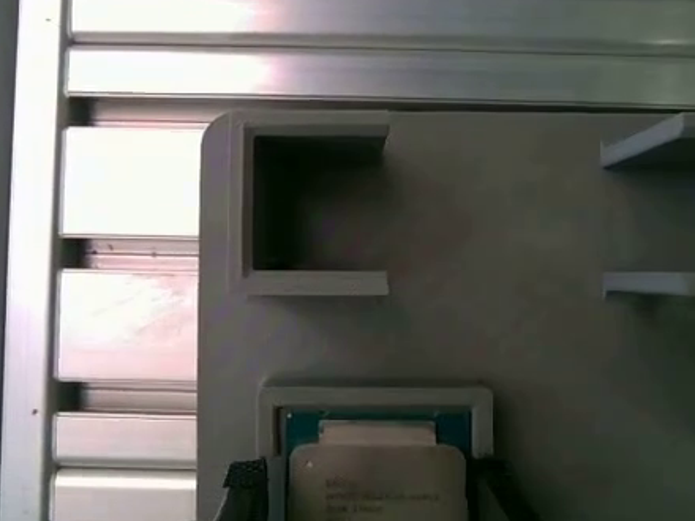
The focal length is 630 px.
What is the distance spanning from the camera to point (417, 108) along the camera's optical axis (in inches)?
6.90

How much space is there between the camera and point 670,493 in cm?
16.8

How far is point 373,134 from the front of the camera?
131 mm

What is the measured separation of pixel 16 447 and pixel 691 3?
22.7cm

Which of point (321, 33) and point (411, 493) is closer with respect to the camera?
point (411, 493)

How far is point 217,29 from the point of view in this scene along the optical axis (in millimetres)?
174

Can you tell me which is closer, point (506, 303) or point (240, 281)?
point (240, 281)

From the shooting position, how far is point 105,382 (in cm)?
17.6

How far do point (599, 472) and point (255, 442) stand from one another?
9.1 cm

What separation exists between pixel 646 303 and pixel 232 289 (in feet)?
0.365

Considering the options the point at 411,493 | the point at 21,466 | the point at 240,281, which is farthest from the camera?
the point at 21,466

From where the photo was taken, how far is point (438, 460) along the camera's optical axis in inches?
5.93

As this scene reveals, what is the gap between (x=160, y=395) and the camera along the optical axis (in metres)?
0.177

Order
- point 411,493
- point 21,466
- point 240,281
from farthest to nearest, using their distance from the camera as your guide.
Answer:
point 21,466
point 411,493
point 240,281

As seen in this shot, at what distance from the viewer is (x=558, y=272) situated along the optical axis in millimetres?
168

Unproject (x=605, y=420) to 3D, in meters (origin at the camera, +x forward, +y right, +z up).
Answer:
(0.168, 0.068, -0.042)

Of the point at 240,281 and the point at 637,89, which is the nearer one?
the point at 240,281

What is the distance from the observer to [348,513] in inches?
5.88

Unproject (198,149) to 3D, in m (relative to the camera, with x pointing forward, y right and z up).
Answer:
(0.173, -0.042, 0.031)

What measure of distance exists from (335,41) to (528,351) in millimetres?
100

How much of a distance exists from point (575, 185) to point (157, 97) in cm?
11.8

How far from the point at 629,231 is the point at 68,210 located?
153mm

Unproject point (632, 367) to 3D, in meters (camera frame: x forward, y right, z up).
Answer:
(0.168, 0.075, -0.028)
